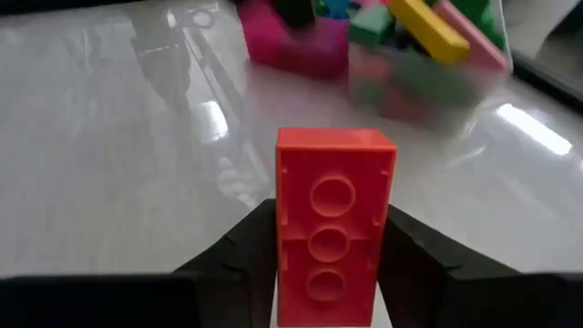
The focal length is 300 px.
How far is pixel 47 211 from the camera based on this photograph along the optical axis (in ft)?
0.70

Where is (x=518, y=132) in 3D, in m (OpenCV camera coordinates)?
(0.217, -0.030, 0.279)

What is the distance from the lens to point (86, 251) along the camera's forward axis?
19.3 cm

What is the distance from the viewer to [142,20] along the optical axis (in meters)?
0.43

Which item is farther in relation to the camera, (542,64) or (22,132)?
(542,64)

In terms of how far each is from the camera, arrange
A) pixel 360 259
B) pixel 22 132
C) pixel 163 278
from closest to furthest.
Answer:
1. pixel 163 278
2. pixel 360 259
3. pixel 22 132

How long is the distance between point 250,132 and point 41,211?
0.17m

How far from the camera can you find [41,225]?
0.20 metres

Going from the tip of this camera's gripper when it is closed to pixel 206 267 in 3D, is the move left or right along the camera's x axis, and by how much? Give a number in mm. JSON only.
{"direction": "left", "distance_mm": 28}

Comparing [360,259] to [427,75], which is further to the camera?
[427,75]

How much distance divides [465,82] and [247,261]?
0.24m

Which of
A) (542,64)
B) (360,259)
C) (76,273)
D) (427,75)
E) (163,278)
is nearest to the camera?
(163,278)

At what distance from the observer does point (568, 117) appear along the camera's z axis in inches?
11.61

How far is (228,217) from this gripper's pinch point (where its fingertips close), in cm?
11.8

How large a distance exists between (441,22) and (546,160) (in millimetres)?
152

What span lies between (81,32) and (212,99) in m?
0.26

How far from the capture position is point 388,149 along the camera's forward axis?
3.14 inches

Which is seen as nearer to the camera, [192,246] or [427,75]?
[192,246]

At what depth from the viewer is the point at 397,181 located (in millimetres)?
237

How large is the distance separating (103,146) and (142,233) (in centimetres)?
10.5

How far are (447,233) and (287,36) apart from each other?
0.23 m

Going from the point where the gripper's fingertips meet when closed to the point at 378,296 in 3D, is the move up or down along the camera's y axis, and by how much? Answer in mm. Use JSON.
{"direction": "down", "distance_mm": 60}

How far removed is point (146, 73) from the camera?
0.34 metres

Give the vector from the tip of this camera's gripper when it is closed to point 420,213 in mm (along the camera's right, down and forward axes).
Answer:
(85, 18, 108)

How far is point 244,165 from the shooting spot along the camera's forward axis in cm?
24.6

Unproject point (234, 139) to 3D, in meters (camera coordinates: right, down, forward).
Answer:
(-0.050, -0.022, 0.266)

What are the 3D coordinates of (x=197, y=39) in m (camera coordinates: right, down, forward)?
(-0.125, -0.167, 0.394)
